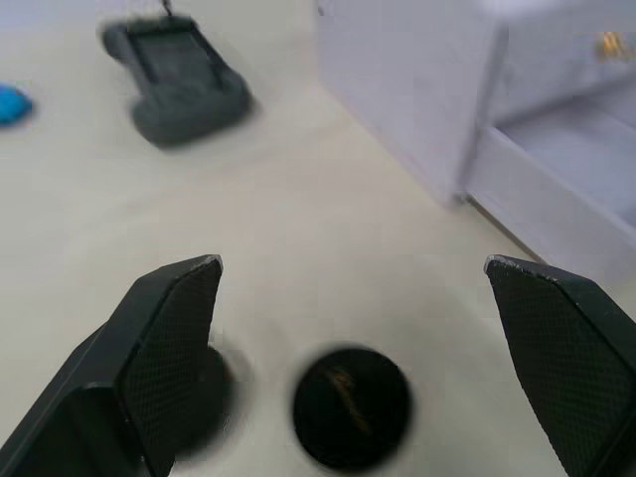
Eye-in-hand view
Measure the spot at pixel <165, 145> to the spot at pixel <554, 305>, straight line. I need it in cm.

31.0 cm.

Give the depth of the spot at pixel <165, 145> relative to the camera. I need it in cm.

32.0 cm.

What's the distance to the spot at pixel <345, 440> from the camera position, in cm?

15.1 cm.

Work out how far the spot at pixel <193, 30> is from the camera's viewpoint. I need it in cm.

37.3 cm.

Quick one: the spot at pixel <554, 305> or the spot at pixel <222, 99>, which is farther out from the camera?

The spot at pixel <222, 99>.

